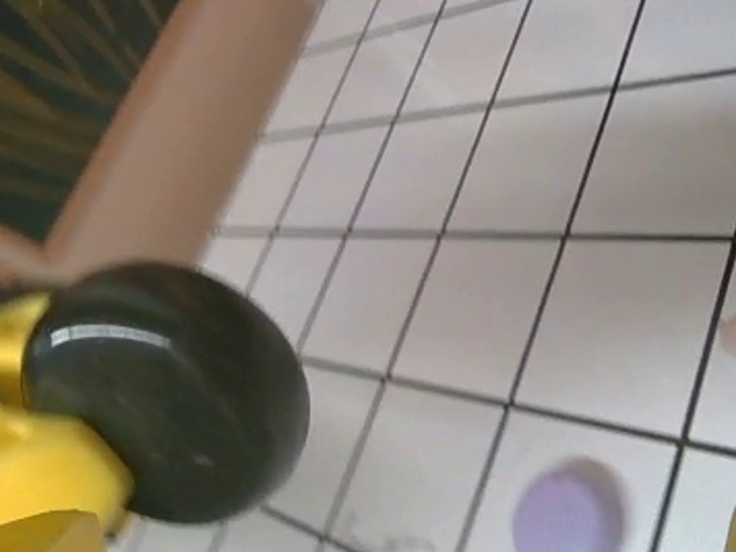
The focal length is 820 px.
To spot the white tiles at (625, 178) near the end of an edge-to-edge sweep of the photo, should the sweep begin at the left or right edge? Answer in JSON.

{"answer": "left"}

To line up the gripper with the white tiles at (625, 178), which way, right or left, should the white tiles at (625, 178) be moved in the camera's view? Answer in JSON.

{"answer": "left"}

